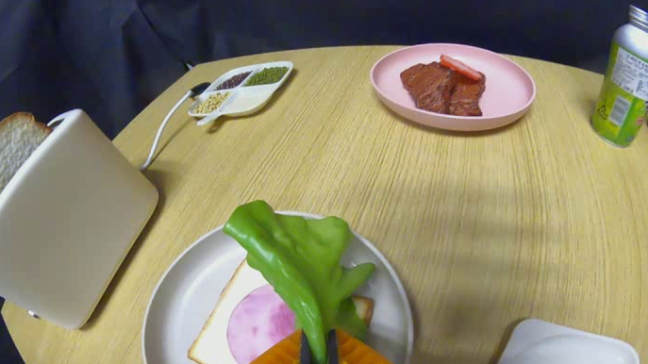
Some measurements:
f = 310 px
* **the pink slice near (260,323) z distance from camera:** 17.0 centimeters
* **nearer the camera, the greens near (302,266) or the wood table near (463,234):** The greens
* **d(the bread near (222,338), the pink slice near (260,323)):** 3.5 centimeters
